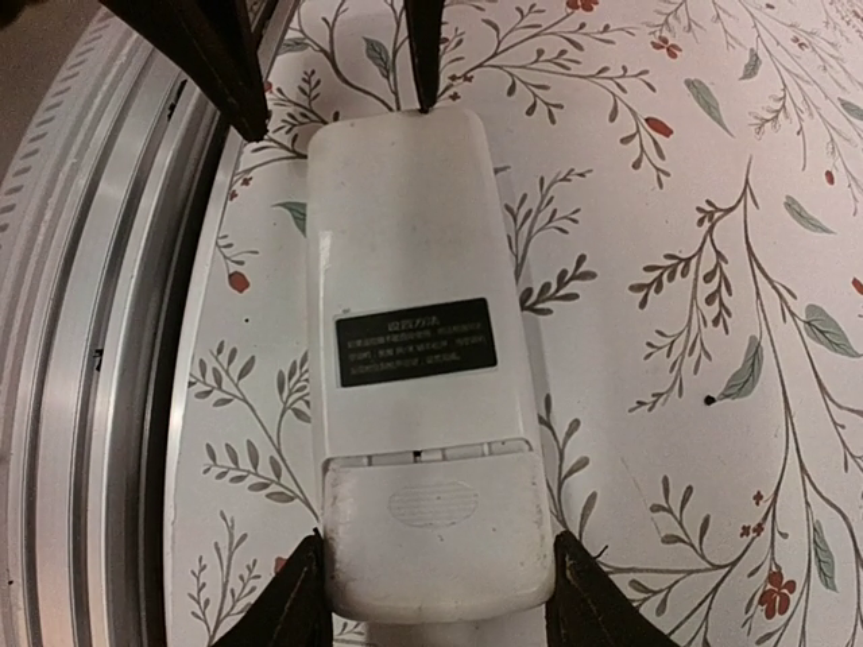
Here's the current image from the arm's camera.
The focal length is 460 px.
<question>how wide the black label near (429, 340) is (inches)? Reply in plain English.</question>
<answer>In reality, the black label near (429, 340) is 0.6 inches wide.</answer>
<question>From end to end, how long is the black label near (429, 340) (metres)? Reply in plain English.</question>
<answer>In real life, the black label near (429, 340) is about 0.037 metres long.</answer>
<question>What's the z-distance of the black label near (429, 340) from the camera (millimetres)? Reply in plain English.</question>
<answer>The z-distance from the camera to the black label near (429, 340) is 107 millimetres.</answer>
